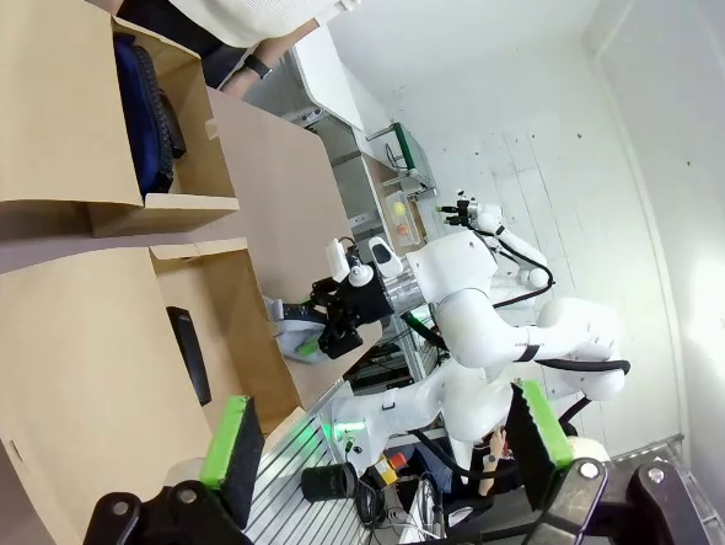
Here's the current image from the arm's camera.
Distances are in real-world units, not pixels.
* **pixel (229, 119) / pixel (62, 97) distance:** 0.5 m
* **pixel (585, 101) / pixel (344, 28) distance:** 2.0 m
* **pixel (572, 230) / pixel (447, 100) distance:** 1.4 m
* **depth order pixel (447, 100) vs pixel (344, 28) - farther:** pixel (447, 100)
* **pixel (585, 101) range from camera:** 3.0 m
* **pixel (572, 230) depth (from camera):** 3.2 m
